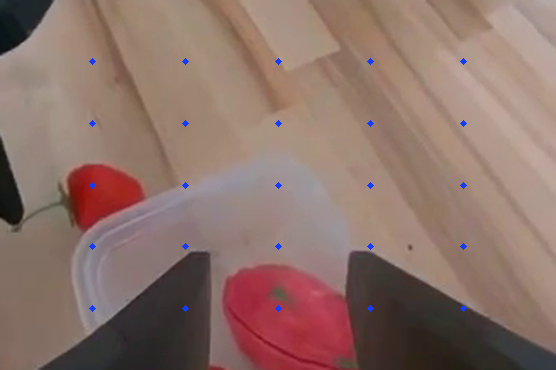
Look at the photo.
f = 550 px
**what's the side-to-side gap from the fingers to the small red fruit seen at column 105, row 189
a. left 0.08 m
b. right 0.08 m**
a. left 0.08 m

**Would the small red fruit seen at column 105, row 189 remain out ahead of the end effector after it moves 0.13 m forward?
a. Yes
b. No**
a. Yes

